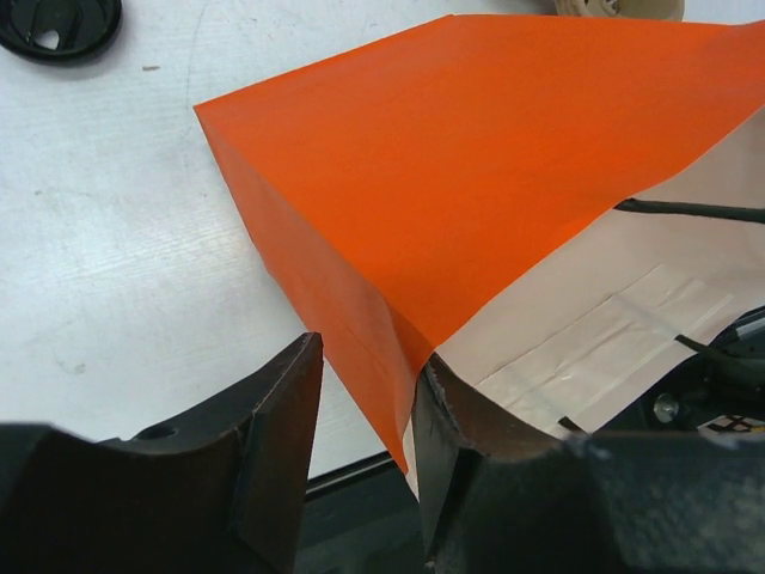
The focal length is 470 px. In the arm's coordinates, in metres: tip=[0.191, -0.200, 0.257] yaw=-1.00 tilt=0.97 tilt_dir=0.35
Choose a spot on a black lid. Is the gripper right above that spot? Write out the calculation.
Black lid: at (86, 24)
Going straight down, the gripper lands at: (344, 341)
Offset right in the picture ≈ -0.152 m
Offset up in the picture ≈ 0.217 m
Picture right, in the arm's axes = (cos(yaw), sin(yaw)) = (cos(-1.00), sin(-1.00)) = (0.540, -0.841)
Picture up, in the arm's axes = (-sin(yaw), cos(yaw)) = (0.841, 0.540)
Move = offset right · picture right + offset up · picture up = -0.152 · (0.540, -0.841) + 0.217 · (0.841, 0.540) = (0.100, 0.245) m
New position = tip + move = (0.191, -0.200) + (0.100, 0.245) = (0.291, 0.045) m
Distance to move = √(0.100² + 0.245²) = 0.265 m
Lined up (within 0.02 m)? 0.265 ≥ 0.02, so no
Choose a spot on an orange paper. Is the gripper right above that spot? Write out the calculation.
Orange paper: at (404, 172)
Going straight down, the gripper lands at: (344, 341)
Offset right in the picture ≈ 0.021 m
Offset up in the picture ≈ 0.065 m
Picture right, in the arm's axes = (cos(yaw), sin(yaw)) = (cos(-1.00), sin(-1.00)) = (0.540, -0.841)
Picture up, in the arm's axes = (-sin(yaw), cos(yaw)) = (0.841, 0.540)
Move = offset right · picture right + offset up · picture up = 0.021 · (0.540, -0.841) + 0.065 · (0.841, 0.540) = (0.066, 0.017) m
New position = tip + move = (0.191, -0.200) + (0.066, 0.017) = (0.257, -0.183) m
Distance to move = √(0.066² + 0.017²) = 0.068 m
Lined up (within 0.02 m)? 0.068 ≥ 0.02, so no
